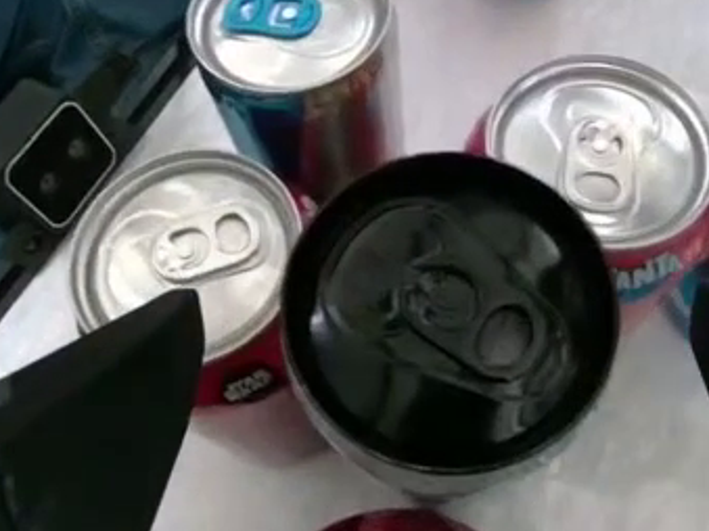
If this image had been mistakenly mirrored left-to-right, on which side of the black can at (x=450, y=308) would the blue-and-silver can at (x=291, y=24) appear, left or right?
Right.
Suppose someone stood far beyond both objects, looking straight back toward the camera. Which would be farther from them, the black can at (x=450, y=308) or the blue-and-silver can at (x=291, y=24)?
The black can.
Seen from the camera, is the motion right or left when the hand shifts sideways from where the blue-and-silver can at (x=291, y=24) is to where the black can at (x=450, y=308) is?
Right.
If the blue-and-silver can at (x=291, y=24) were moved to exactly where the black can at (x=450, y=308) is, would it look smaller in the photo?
No.
